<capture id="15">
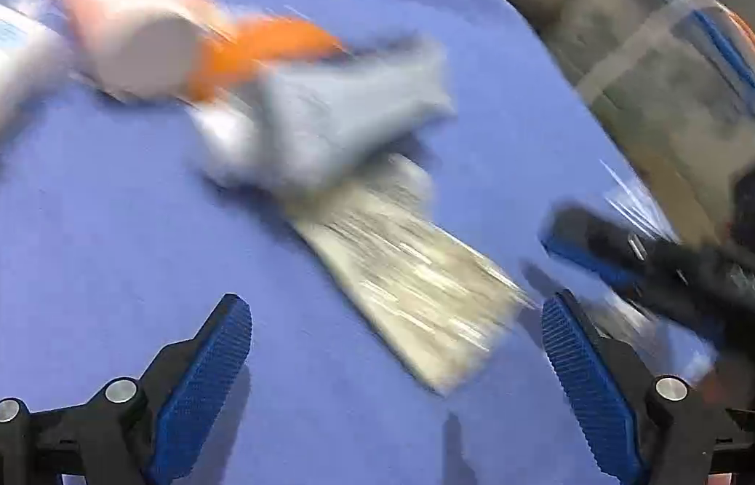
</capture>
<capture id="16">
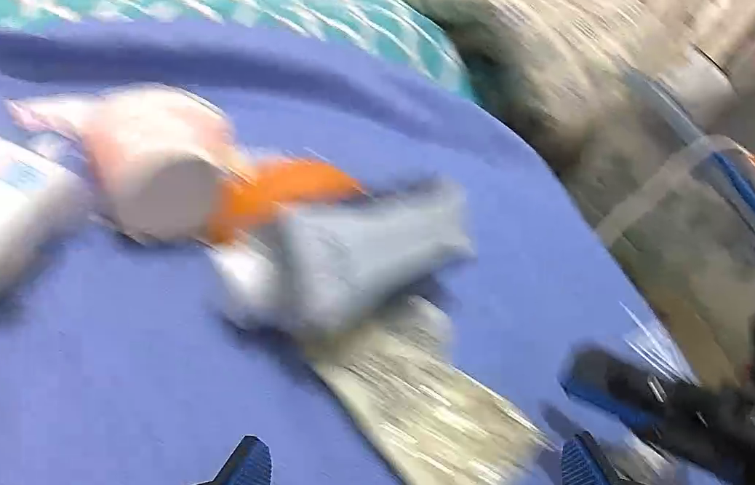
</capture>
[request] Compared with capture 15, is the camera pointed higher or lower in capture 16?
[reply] higher
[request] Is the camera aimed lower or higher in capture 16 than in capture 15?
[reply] higher
